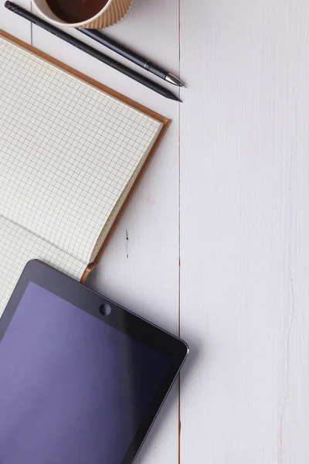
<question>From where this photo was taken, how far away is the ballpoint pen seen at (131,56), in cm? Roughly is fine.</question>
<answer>Around 83 cm.</answer>
